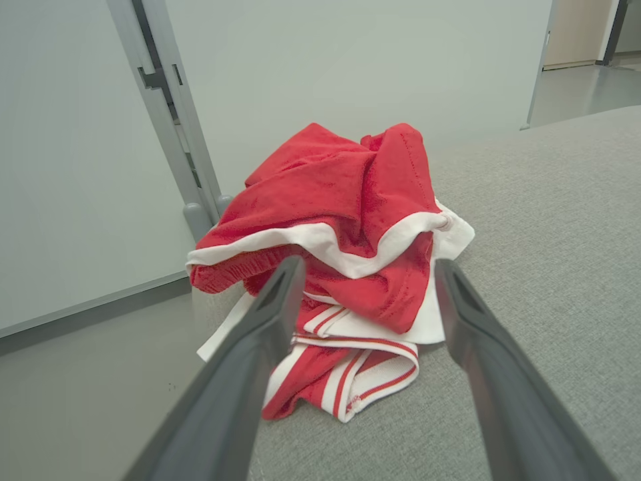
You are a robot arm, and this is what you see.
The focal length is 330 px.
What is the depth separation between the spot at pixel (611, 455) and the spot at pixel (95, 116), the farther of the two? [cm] 45.3 cm.
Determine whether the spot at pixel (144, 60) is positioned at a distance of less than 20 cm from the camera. No.
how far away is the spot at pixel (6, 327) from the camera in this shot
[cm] 72.2 cm.
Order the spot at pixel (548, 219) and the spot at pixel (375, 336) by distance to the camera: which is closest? The spot at pixel (375, 336).
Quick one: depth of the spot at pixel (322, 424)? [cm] 19.6 cm.
